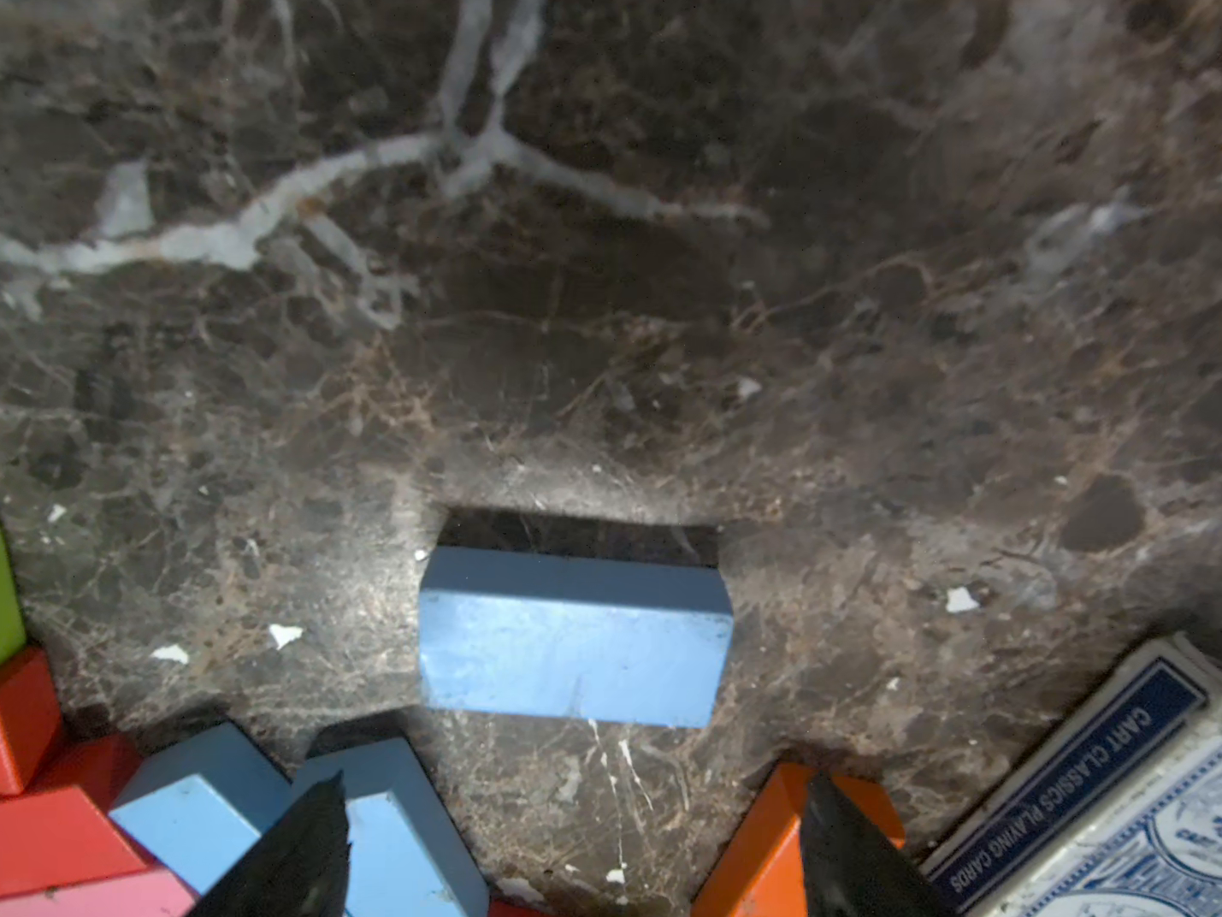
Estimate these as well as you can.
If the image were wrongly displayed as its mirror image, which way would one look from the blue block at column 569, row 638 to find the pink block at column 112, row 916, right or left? right
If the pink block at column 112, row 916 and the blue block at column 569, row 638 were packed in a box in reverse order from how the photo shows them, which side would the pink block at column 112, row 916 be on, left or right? right
